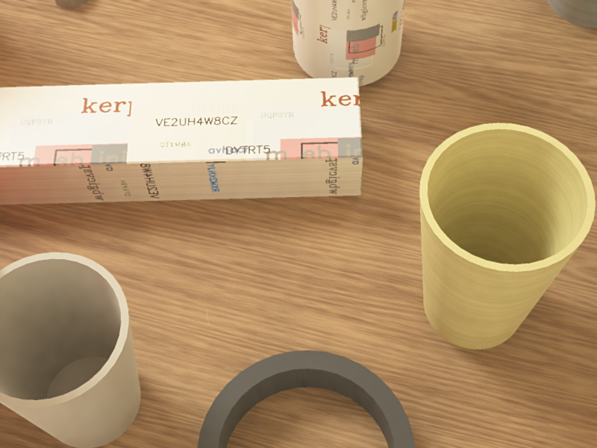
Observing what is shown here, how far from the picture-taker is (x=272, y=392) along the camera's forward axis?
1.460ft

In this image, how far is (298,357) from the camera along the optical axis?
43.1 cm

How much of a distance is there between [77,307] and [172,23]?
0.692 ft

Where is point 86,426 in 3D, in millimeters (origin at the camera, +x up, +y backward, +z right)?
(-84, -400, -89)

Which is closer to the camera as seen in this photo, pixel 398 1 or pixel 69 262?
pixel 69 262

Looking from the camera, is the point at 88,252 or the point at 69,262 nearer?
the point at 69,262

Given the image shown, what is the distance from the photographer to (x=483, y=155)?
40.8cm

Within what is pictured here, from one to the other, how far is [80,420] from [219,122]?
0.546ft

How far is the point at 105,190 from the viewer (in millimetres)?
492

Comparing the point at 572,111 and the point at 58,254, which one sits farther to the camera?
the point at 572,111

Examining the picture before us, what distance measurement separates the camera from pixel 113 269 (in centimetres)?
48.3

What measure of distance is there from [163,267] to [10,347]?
0.096 meters

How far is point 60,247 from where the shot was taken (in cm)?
49.0

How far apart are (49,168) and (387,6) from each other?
186mm

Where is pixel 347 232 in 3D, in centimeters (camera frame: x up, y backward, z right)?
(-0.4, -49.0, 2.5)

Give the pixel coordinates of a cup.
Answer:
(499, 220)

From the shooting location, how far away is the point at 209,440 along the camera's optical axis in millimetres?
413

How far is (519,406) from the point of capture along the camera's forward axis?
44.2 cm
